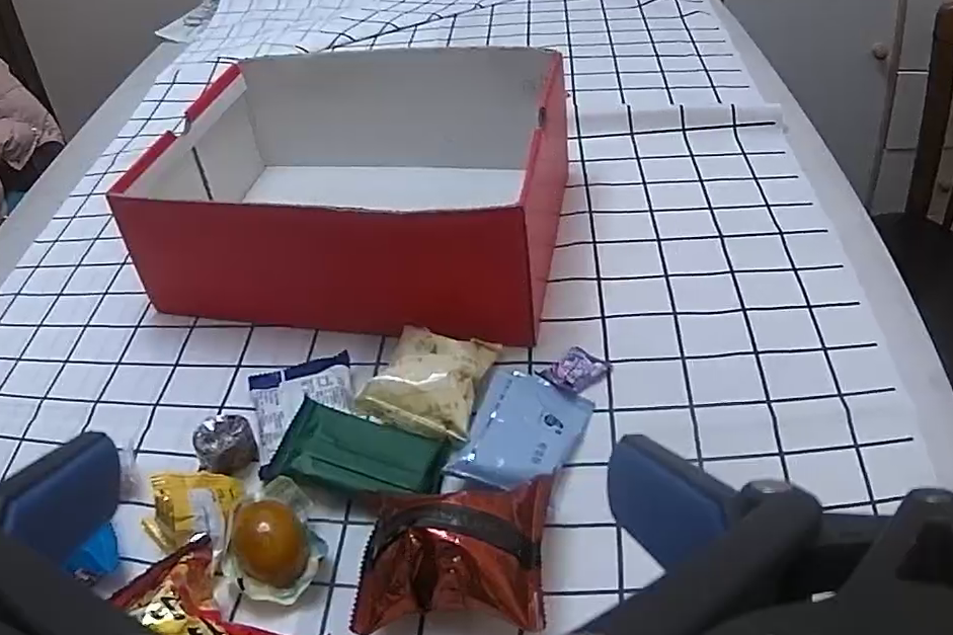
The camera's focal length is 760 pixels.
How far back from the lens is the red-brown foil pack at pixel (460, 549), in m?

It's about 0.302 metres away.

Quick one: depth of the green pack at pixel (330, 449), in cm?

40.0 centimetres or so.

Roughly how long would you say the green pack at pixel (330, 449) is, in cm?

I'd say 8.7 centimetres.

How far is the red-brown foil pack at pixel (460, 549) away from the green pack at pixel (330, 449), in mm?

Just about 116 millimetres.

